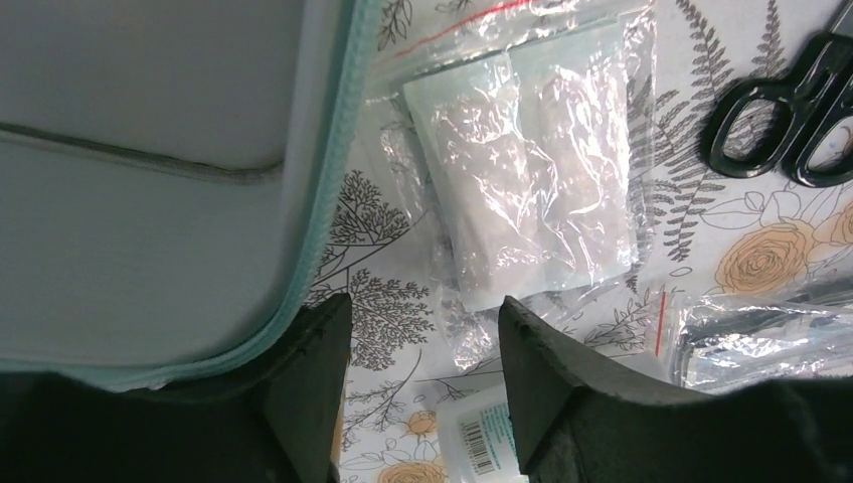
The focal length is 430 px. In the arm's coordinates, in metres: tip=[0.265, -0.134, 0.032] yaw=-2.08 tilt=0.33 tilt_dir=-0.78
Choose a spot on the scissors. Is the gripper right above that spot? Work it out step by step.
Scissors: at (813, 95)
Going straight down, the gripper lands at: (417, 263)
Gap right in the picture: about 0.127 m
Gap up in the picture: about 0.063 m
Picture right, in the arm's axes = (cos(yaw), sin(yaw)) = (cos(-2.08), sin(-2.08)) = (-0.487, -0.873)
Picture up, in the arm's axes = (-sin(yaw), cos(yaw)) = (0.873, -0.487)
Move = gap right * picture right + gap up * picture up = 0.127 * (-0.487, -0.873) + 0.063 * (0.873, -0.487) = (-0.007, -0.142) m
New position = tip + move = (0.265, -0.134) + (-0.007, -0.142) = (0.258, -0.276) m
Length of the move = sqrt((-0.007)^2 + (-0.142)^2) = 0.142 m
Lined up (within 0.02 m)? 0.142 >= 0.02, so no
